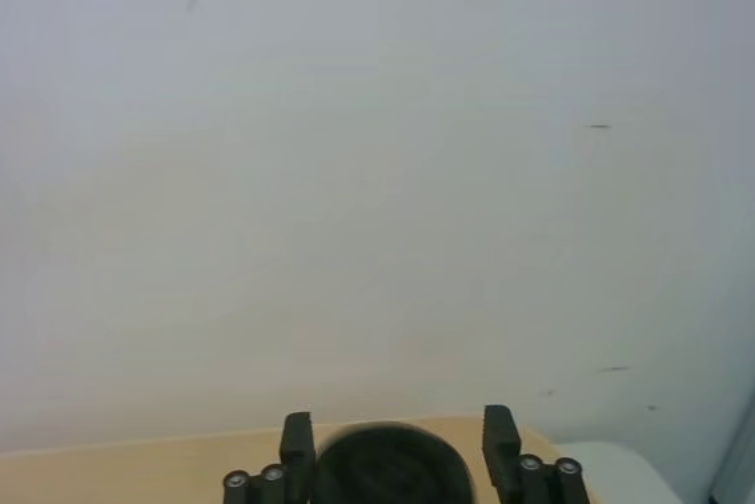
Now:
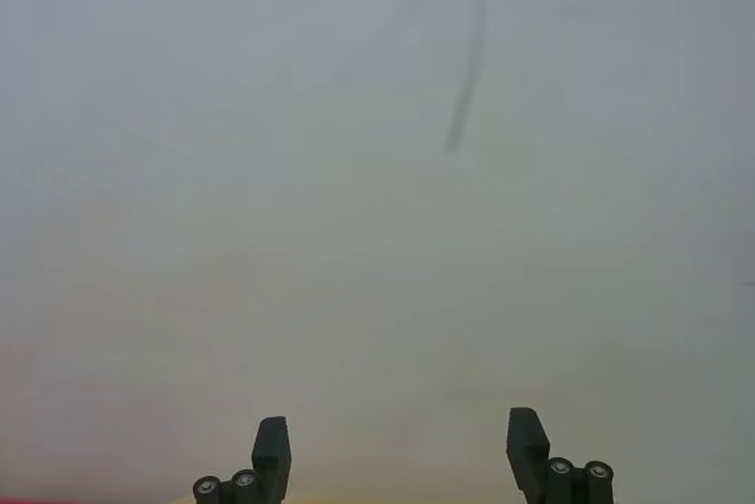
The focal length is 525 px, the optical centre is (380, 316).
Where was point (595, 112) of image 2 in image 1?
out of view
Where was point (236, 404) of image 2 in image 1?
out of view
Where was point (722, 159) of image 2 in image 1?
out of view
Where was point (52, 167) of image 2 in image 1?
out of view
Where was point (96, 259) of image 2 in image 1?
out of view
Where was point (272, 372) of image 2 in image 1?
[12, 293]
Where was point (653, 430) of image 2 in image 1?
[501, 309]
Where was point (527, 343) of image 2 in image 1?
[346, 220]
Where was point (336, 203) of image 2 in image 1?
[36, 33]
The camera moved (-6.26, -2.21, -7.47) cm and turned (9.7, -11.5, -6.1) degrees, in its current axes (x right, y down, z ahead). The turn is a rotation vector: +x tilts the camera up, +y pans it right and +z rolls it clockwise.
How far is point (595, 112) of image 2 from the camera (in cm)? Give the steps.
Same point in image 1: out of view, so can't triangulate
Depth ≈ 32.6 cm
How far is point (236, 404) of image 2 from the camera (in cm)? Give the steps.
Same point in image 1: out of view, so can't triangulate
Depth ≈ 41.2 cm
